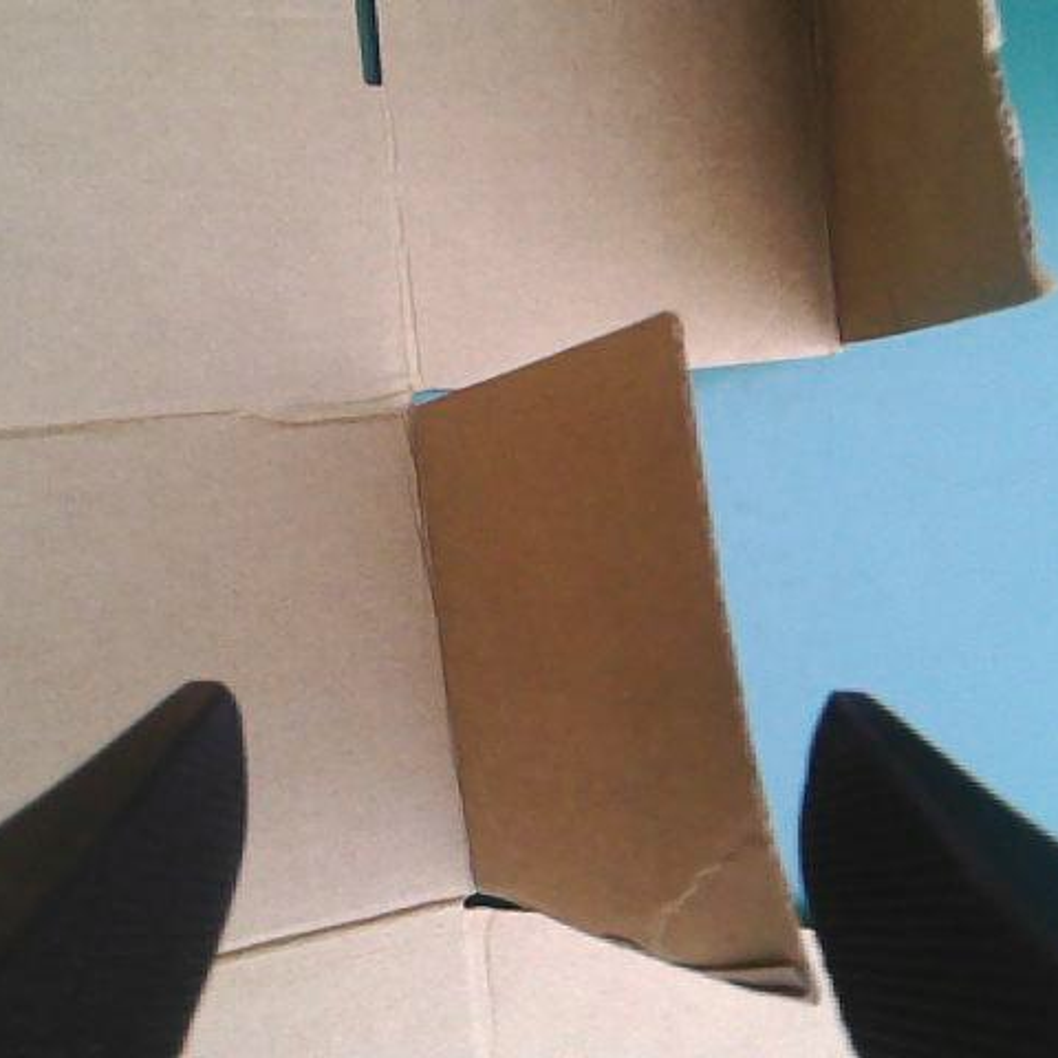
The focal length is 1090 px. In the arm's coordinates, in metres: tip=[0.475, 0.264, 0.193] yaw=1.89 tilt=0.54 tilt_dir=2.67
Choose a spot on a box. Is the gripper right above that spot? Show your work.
Box: at (148, 265)
Spot straight below the gripper: (322, 644)
Error right in the image ≈ -0.034 m
Error up in the image ≈ 0.070 m
Image right, in the arm's axes = (cos(yaw), sin(yaw)) = (cos(1.89), sin(1.89)) = (-0.314, 0.949)
Image up, in the arm's axes = (-sin(yaw), cos(yaw)) = (-0.949, -0.314)
Move = error right × image right + error up × image up = -0.034 × (-0.314, 0.949) + 0.070 × (-0.949, -0.314) = (-0.056, -0.054) m
Target = tip + move = (0.475, 0.264) + (-0.056, -0.054) = (0.419, 0.210) m
Length of the move = √((-0.056)² + (-0.054)²) = 0.078 m
Lined up (within 0.02 m)? 0.078 ≥ 0.02, so no
